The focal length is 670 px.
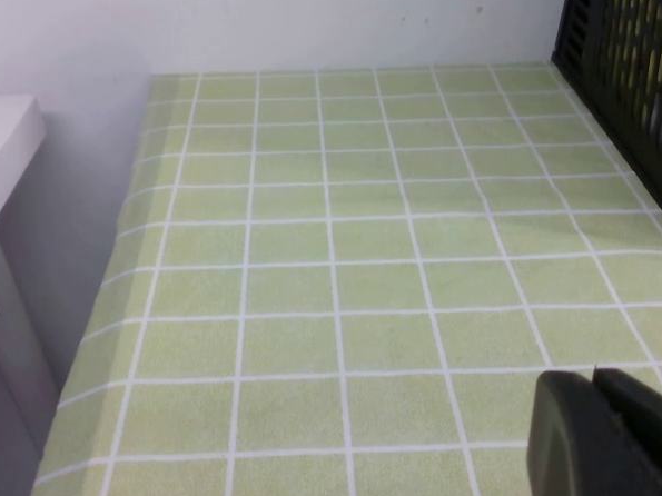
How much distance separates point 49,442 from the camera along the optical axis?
11.67 inches

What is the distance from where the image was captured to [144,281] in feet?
1.215

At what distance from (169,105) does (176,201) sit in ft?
0.457

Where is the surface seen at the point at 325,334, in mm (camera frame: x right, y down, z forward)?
(-3, 43, 340)

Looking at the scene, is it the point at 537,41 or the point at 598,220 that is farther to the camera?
the point at 537,41

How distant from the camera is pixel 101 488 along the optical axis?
273 millimetres

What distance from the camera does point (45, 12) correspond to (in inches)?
21.36

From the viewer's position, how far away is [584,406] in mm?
99

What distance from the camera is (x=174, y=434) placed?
29.3 cm

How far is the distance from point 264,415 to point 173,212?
169 millimetres

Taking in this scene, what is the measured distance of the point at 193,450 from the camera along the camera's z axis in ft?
0.941

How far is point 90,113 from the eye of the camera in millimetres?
601

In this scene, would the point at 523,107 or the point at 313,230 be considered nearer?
the point at 313,230

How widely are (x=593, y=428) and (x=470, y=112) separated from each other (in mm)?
461

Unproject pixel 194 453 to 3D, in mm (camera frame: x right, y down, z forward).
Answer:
(-58, 86, 286)

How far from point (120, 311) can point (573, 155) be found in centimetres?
32.1

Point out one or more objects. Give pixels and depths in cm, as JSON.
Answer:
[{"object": "holder", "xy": [625, 65], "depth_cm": 47.8}]

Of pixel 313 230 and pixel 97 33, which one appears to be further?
pixel 97 33
